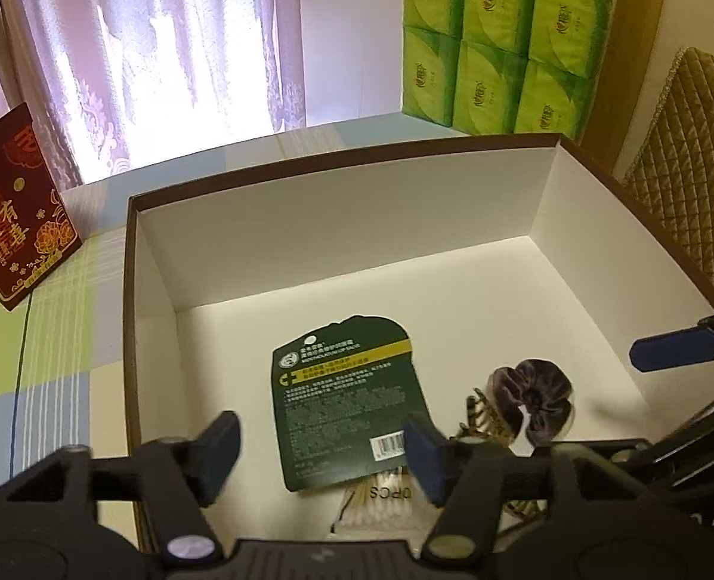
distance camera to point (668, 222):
764 mm
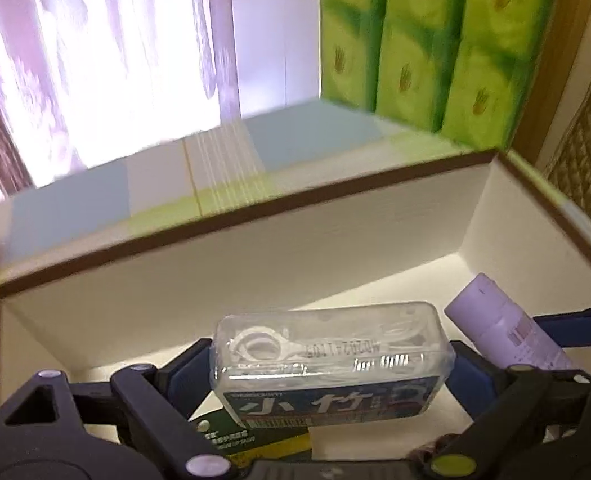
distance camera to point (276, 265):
272 mm
